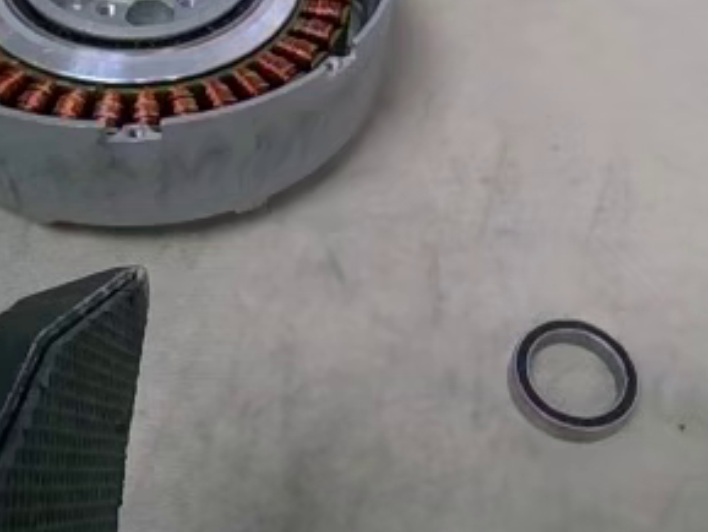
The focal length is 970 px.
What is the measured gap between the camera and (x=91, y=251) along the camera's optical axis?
6.10 inches

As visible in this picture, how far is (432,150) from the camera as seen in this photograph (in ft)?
0.56

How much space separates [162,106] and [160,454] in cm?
5.2

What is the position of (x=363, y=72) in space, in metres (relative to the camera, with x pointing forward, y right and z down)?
(0.162, 0.002, -0.033)

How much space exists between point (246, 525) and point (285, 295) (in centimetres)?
3.7

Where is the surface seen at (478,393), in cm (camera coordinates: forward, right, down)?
(14.4, 1.8, 1.9)

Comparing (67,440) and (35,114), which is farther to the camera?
(35,114)

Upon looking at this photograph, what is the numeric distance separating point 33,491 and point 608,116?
13.5cm

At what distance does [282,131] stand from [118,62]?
0.03 metres

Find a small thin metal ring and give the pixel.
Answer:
(572, 378)

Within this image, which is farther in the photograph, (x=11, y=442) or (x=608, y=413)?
(x=608, y=413)

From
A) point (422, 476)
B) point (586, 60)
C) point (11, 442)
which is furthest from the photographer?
point (586, 60)

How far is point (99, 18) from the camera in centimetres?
15.5

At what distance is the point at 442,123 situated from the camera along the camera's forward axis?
0.17 meters

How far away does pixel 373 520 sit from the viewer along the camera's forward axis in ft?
0.43

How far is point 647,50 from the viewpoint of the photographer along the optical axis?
0.19 metres

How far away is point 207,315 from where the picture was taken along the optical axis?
0.488ft

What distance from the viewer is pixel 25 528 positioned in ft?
0.23
